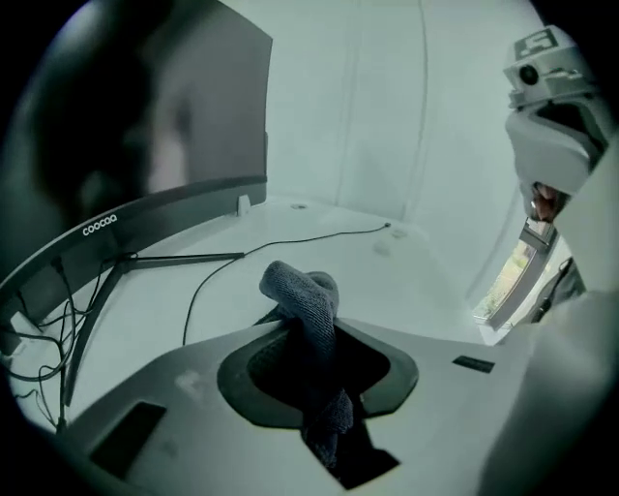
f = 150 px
From the camera, how far is the cloth at x=300, y=291? Tell me briefly.
Answer: Maybe 0.100m.
Is the point at x=290, y=208 out past 0.7m from the camera?
Answer: no
Please compute the straight-line distance between the point at x=290, y=208 and the point at x=190, y=286. Tell me briefly.
Answer: I get 0.402m.
Could you work out the distance between the point at x=402, y=141 and the cloth at x=300, y=291? Tell me briefly.
Answer: Close to 0.633m.
